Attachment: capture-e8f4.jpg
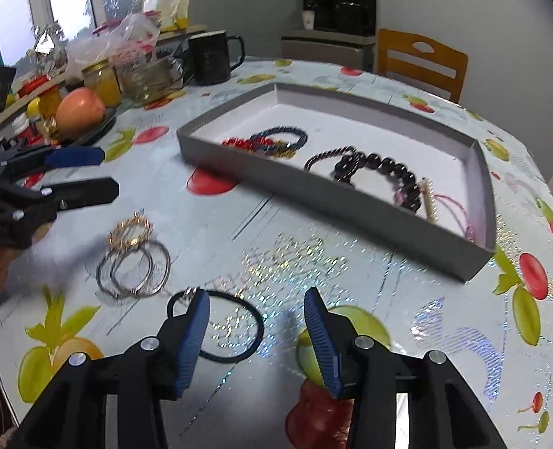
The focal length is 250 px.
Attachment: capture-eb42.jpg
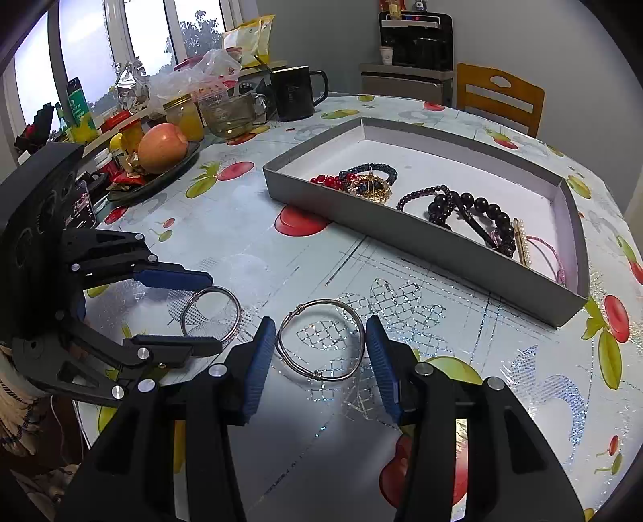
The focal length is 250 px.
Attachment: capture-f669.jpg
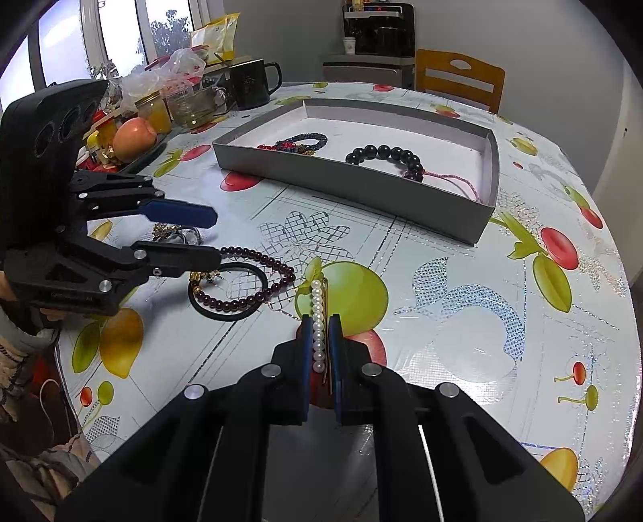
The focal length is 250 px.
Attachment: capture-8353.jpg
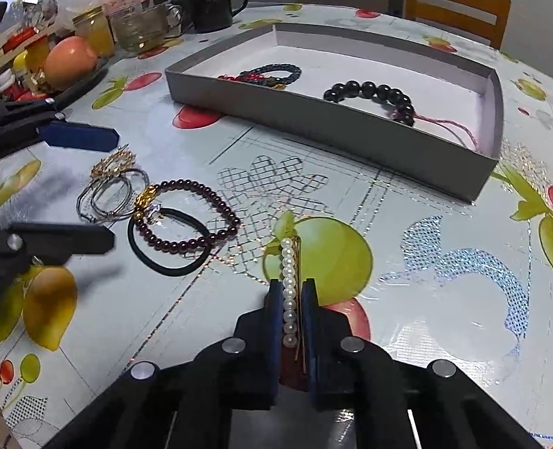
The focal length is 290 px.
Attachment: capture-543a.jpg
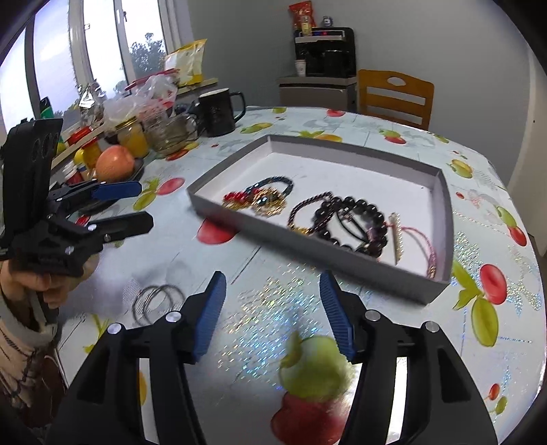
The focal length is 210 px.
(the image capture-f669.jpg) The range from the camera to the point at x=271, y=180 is 23.7 centimetres.
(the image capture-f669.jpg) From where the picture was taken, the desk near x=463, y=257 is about 15.3 centimetres away.
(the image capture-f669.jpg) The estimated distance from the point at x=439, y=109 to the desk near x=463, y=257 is 41.1 centimetres.
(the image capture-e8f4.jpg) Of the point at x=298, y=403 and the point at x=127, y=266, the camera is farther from the point at x=127, y=266.
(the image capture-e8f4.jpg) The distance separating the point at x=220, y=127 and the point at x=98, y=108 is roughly 23.8 centimetres.
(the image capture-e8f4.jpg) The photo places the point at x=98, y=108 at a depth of 30.8 centimetres.
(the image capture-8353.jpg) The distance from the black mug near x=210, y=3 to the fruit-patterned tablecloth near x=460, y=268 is 55.9 centimetres.
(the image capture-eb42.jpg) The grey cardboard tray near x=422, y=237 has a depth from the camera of 15.3 centimetres.
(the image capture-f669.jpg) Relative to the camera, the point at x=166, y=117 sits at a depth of 45.4 centimetres.
